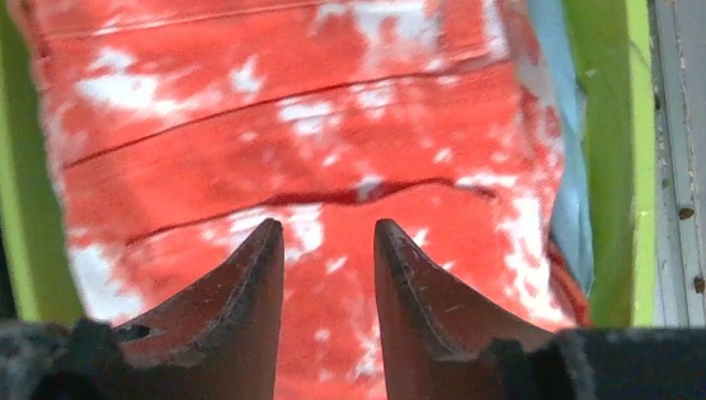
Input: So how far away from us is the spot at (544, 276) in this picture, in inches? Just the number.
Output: 8.3
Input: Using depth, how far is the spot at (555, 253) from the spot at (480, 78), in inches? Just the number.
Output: 3.3
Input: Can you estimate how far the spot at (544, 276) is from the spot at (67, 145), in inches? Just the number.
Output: 7.6
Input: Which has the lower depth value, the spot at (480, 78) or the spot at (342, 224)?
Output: spot at (480, 78)
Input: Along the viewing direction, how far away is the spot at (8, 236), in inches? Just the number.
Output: 9.6
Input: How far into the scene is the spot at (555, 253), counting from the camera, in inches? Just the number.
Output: 9.0
